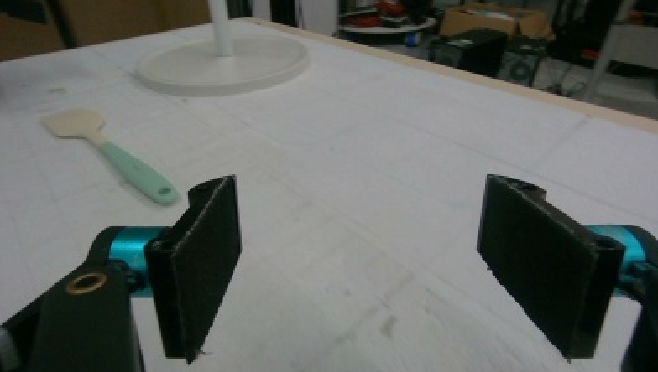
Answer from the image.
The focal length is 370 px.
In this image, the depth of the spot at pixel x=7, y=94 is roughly 39 centimetres.
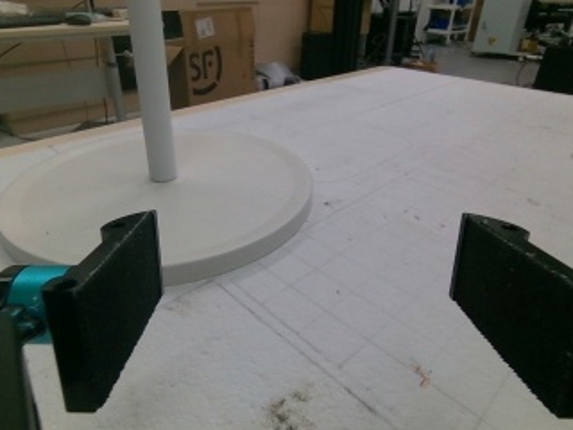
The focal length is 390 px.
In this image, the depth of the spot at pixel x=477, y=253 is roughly 10 centimetres.
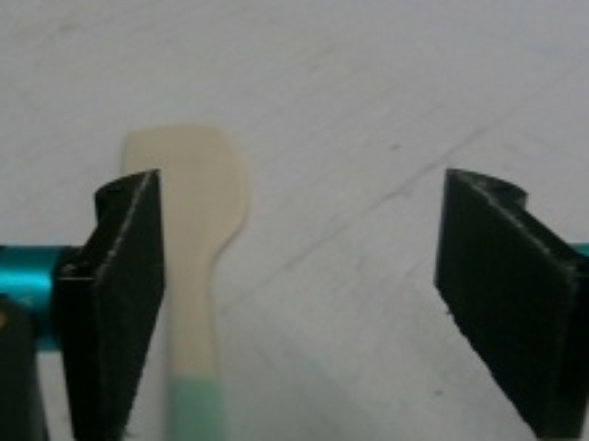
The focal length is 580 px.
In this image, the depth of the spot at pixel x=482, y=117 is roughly 22 centimetres.
